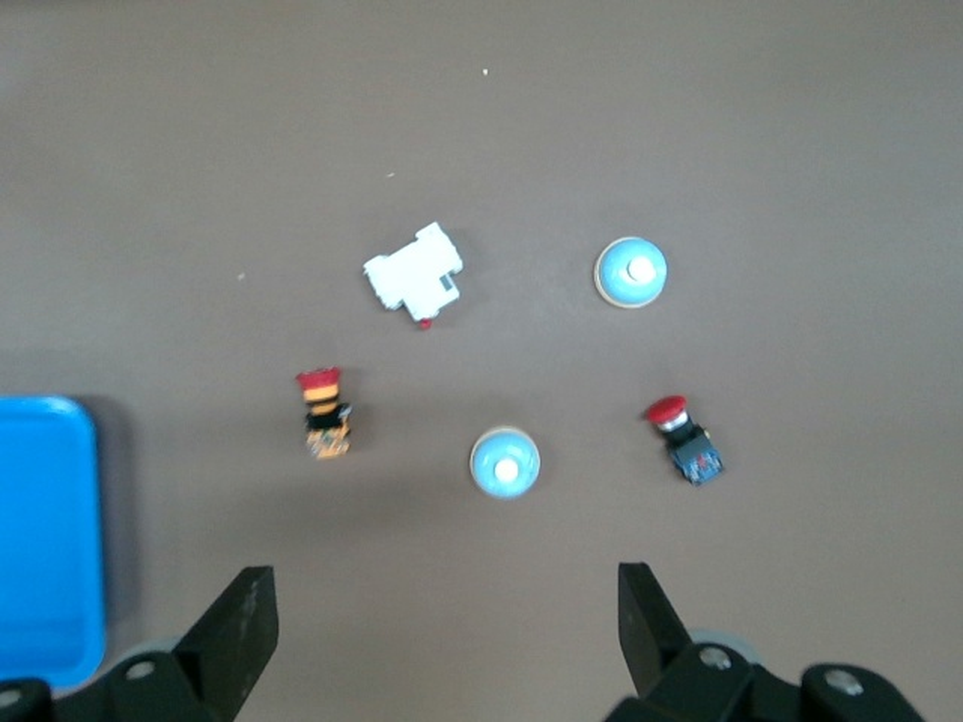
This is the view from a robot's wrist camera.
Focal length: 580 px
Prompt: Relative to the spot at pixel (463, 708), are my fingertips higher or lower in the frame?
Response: higher

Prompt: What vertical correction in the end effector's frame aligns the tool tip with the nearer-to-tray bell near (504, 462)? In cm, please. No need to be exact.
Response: down by 7

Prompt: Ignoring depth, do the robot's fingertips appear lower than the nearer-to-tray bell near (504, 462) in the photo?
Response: yes

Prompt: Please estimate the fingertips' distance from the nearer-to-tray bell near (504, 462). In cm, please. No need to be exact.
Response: 36

